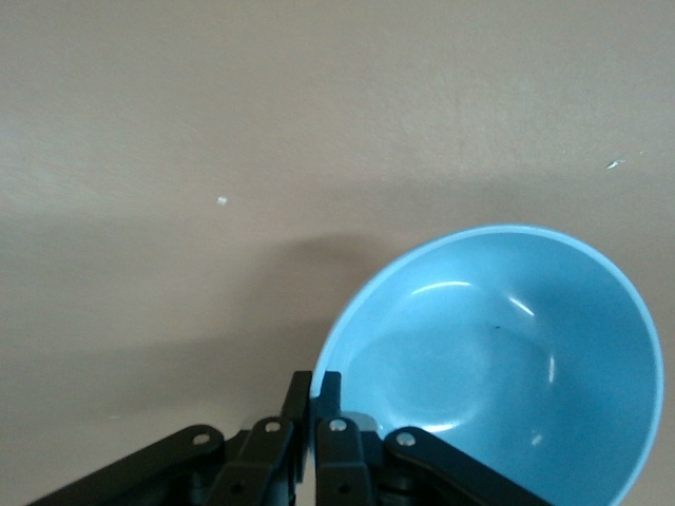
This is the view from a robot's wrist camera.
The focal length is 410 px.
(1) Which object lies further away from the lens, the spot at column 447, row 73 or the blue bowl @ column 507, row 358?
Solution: The spot at column 447, row 73
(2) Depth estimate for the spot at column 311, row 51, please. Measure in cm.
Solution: 21.1 centimetres
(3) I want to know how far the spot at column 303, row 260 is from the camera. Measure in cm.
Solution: 22.9 centimetres
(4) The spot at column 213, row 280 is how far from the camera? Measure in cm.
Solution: 22.3 centimetres
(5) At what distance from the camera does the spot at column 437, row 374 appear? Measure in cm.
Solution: 18.9 centimetres
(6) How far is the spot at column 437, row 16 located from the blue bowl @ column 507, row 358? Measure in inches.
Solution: 7.1 inches
